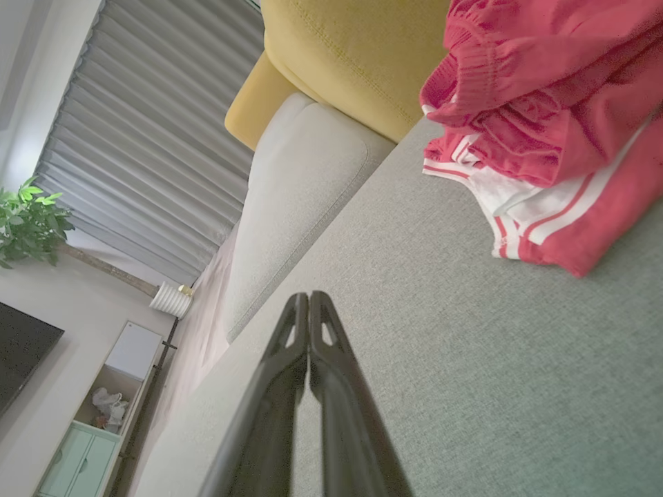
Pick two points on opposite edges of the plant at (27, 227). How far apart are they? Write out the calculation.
Actual size: about 67.5 cm
Edge pixels: (14, 192), (41, 261)
Size in pixels = sqrt((41 - 14)^2 + (261 - 192)^2) = 74 px
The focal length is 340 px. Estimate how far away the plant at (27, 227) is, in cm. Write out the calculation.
Depth = focal length * actual size / size in pixels = 340 * 67.5 / 74 = 310.1 cm
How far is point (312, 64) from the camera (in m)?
0.585
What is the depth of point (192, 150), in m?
3.676
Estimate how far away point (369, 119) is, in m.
0.633
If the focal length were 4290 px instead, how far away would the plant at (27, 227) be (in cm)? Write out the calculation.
Depth = focal length * actual size / size in pixels = 4290 * 67.5 / 74 = 3913.2 cm
